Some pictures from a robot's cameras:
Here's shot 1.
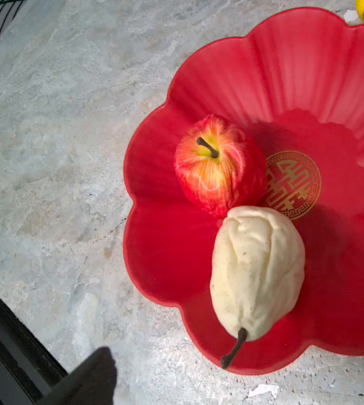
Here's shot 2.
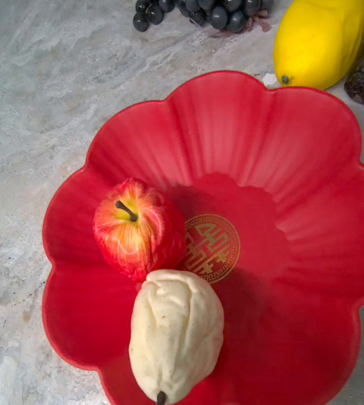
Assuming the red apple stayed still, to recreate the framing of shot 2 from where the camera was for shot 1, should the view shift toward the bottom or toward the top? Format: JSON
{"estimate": "toward the top"}
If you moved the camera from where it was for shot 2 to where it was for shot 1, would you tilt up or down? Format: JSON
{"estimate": "down"}
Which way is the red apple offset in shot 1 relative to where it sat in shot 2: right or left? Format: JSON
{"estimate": "right"}
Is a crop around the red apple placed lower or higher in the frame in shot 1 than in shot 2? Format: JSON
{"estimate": "higher"}
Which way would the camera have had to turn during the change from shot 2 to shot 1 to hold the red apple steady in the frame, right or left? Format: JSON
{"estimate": "right"}
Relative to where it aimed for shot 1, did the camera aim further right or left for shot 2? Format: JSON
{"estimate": "right"}
